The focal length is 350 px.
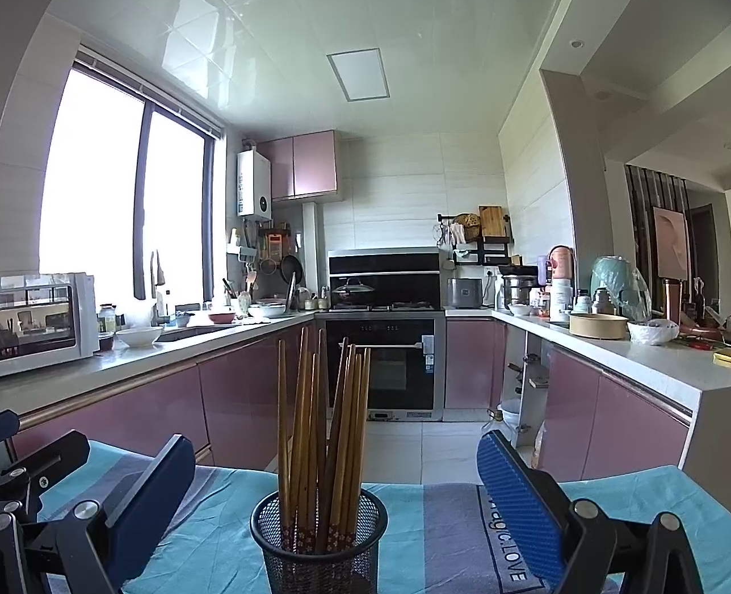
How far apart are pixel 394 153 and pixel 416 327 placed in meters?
1.539

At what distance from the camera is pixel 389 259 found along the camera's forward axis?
8.991 ft

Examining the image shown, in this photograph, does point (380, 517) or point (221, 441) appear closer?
point (380, 517)

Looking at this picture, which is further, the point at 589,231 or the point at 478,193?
the point at 478,193

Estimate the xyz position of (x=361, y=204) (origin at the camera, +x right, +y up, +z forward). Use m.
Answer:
(-0.027, 0.782, 2.885)

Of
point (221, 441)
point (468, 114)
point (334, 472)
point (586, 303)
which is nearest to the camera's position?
point (334, 472)

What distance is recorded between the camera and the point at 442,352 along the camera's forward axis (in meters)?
2.266

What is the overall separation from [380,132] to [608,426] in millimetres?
2697

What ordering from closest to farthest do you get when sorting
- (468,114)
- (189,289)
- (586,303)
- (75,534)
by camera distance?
(75,534) < (586,303) < (189,289) < (468,114)

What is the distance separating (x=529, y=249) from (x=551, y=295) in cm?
75.2

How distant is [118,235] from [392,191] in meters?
2.112

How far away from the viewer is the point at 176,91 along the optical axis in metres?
1.660

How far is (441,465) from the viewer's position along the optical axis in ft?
5.486

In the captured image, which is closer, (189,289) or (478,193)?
(189,289)

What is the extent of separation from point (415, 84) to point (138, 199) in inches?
70.86

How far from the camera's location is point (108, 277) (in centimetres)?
133.7

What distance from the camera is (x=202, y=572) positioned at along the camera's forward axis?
20.4 cm

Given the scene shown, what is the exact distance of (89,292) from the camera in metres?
0.762

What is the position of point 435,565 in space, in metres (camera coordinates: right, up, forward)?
(0.066, -0.225, 0.229)

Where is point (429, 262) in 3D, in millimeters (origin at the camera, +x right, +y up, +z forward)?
(504, 273, 2695)

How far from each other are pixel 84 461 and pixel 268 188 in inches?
109.91

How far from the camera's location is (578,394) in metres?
0.907

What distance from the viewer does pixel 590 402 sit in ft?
2.652
